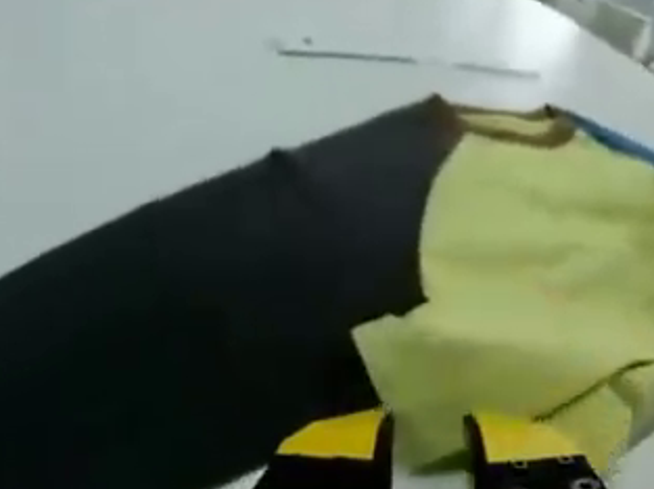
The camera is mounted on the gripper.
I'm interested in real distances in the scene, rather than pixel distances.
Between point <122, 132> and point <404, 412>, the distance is 22.6 cm.
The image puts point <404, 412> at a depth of 13.5 cm.
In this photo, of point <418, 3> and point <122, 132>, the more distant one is point <418, 3>.
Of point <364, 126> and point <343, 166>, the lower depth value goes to point <343, 166>.
